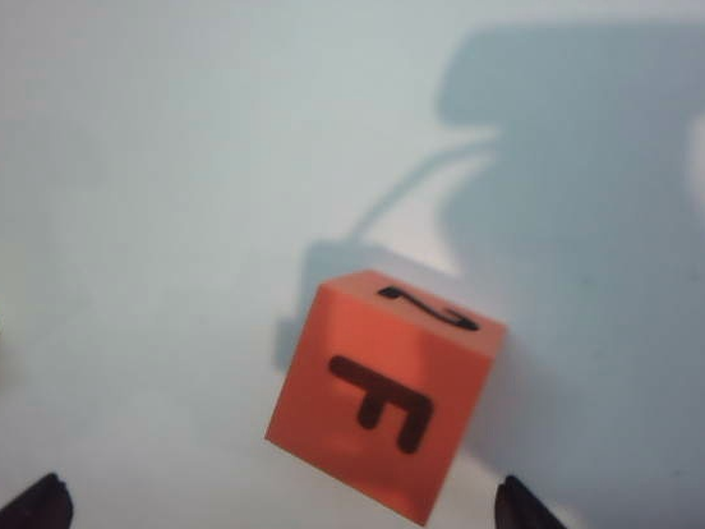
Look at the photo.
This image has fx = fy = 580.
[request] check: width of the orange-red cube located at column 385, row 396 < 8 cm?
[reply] Yes.
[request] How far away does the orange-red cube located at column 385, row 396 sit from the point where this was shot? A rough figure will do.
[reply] 0.15 m.
